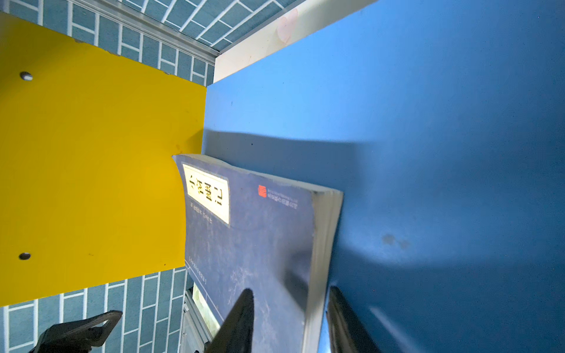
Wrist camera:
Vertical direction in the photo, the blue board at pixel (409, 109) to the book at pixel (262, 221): down.
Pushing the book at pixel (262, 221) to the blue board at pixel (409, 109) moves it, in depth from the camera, closer
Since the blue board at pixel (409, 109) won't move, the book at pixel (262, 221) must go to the right in the image to meet it.
